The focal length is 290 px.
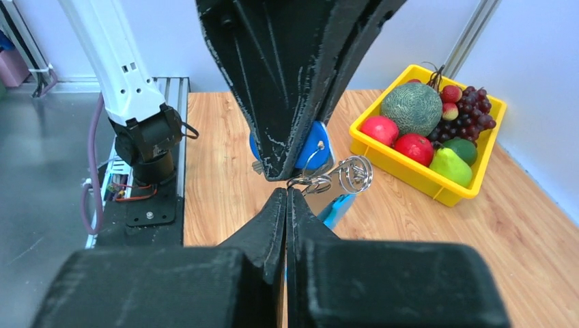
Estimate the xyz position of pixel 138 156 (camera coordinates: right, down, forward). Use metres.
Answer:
(-0.206, -0.009, 0.405)

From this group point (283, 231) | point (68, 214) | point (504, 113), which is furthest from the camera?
point (504, 113)

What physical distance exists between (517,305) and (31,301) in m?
0.661

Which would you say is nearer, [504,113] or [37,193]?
[37,193]

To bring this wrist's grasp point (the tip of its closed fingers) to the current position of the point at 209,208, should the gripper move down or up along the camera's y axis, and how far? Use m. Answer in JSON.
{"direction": "down", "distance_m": 0.058}

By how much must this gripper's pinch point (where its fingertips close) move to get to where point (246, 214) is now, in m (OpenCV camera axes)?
(-0.059, 0.068, 0.332)

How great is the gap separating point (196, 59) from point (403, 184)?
0.542 metres

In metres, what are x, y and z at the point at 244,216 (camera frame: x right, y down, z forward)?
(-0.069, 0.088, 0.477)

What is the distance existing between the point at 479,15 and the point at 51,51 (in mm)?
995

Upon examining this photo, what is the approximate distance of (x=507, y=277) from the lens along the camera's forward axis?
458 mm

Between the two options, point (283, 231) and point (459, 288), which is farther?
point (283, 231)

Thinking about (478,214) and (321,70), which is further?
(478,214)

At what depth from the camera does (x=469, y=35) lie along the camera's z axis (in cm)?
76.2

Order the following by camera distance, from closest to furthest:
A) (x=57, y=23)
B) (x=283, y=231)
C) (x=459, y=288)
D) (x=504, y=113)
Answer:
(x=459, y=288) → (x=283, y=231) → (x=57, y=23) → (x=504, y=113)

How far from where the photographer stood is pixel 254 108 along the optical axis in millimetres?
134

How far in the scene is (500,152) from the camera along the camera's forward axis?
0.671m

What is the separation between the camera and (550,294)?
448 millimetres

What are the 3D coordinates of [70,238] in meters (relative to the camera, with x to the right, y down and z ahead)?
(-0.309, 0.109, 0.415)

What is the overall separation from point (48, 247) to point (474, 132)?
2.525ft

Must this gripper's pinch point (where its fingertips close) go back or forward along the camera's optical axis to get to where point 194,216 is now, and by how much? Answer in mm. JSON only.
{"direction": "forward", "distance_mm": 318}

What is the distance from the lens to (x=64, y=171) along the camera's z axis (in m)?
0.491

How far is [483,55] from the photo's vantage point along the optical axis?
745 millimetres

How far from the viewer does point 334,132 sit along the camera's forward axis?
0.647 m

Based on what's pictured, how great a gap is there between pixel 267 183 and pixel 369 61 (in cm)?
47.0

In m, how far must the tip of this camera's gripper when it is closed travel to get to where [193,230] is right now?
0.343

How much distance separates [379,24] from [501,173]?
0.666m

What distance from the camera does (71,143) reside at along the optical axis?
21.06 inches
